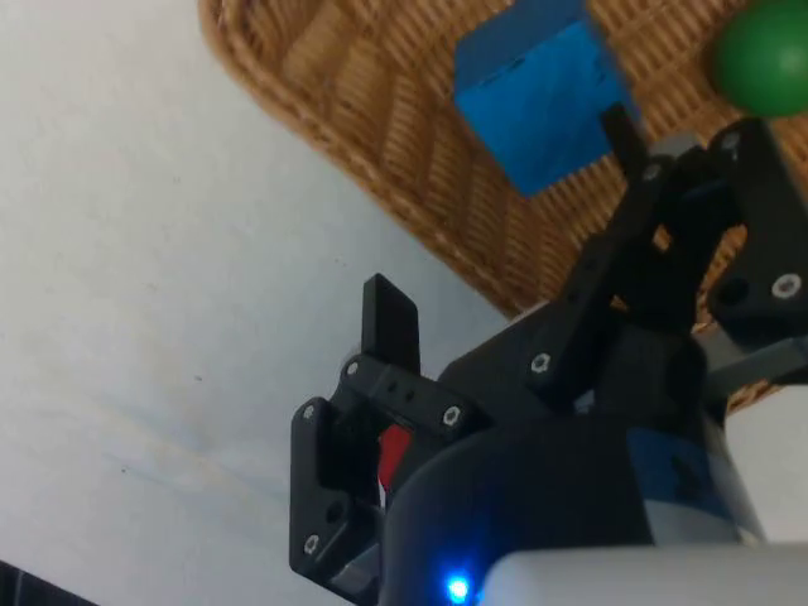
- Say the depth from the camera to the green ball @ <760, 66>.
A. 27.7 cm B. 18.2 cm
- A
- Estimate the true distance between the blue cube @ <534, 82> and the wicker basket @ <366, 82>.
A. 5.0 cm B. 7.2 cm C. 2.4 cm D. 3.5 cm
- B
